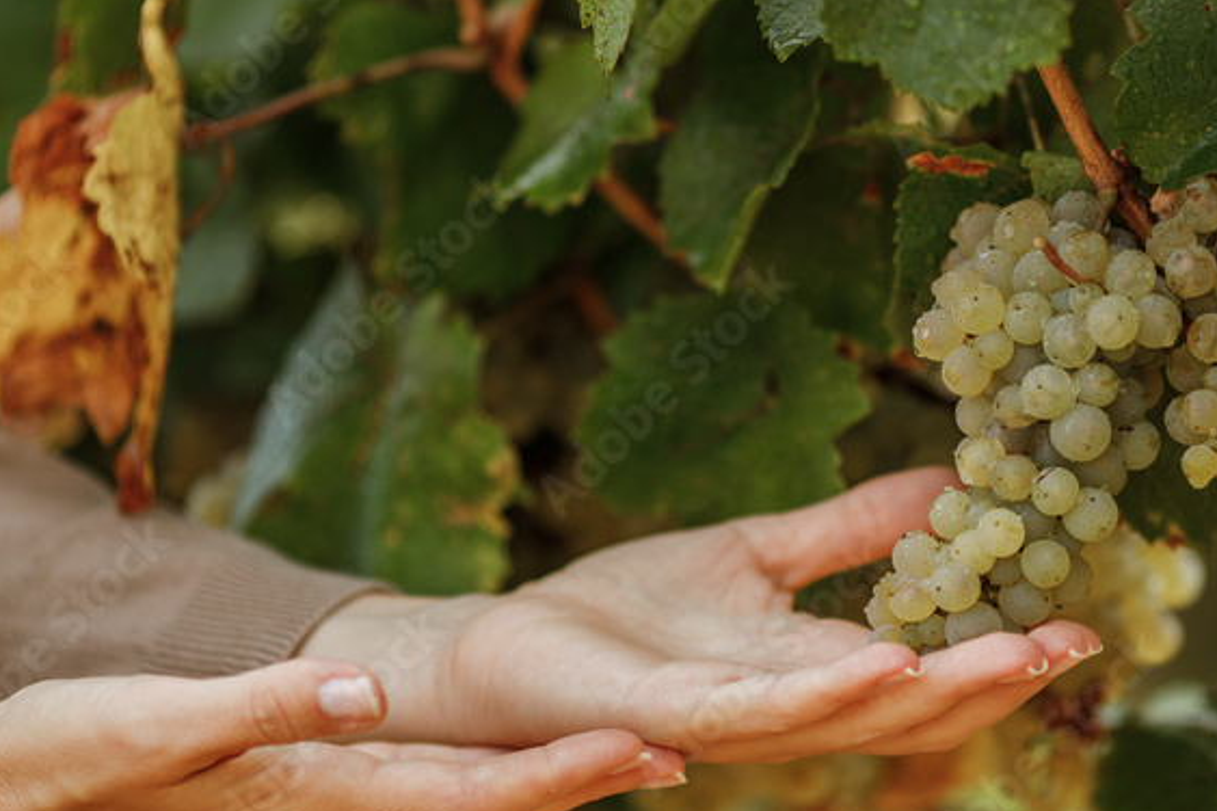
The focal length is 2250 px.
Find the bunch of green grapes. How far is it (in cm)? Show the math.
Position in the image: (1032, 418)
Opposite edges: (971, 639), (1088, 193)
Size in pixels = √((1088 − 971)² + (639 − 193)²) = 461 px
Real size ≈ 10.4 cm
Distance from the camera = focal length × real size / size in pixels = 2250 × 10.4 / 461 = 50.8 cm
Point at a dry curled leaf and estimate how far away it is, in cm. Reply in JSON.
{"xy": [81, 264], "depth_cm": 64.1}
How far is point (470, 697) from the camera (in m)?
0.594
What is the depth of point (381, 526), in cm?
69.7
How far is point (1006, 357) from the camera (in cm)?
50.7
